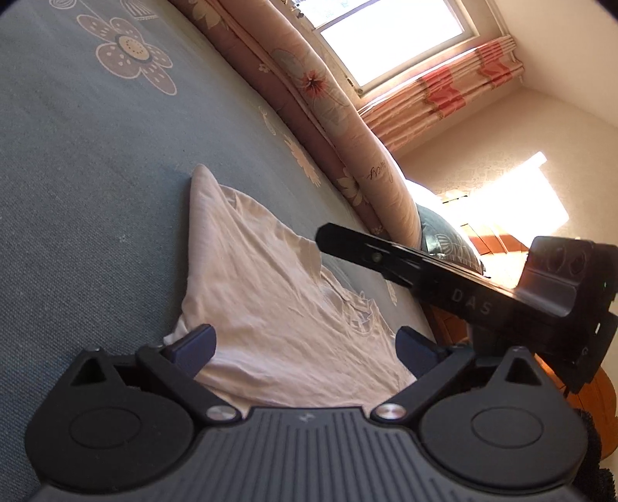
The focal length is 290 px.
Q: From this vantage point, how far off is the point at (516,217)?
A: 52.7 inches
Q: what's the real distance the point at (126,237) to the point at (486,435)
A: 6.8 inches
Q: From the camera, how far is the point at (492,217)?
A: 55.5 inches
